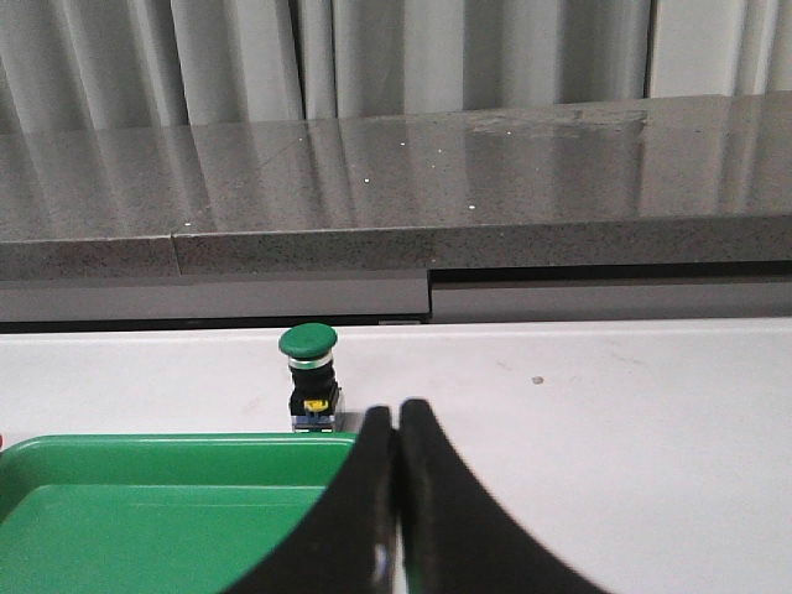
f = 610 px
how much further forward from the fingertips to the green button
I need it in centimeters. Close to 25.9 cm.
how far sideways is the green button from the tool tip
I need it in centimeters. Around 6.1 cm to the left.
